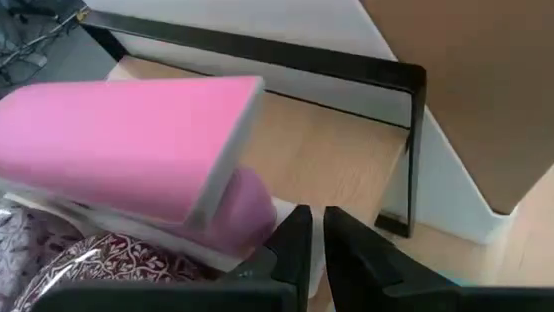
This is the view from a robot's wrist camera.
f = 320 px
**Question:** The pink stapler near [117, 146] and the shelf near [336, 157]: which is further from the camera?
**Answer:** the shelf

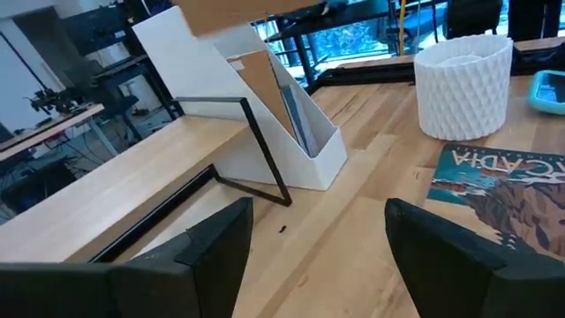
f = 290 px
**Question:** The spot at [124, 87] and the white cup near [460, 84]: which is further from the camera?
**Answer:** the spot at [124, 87]

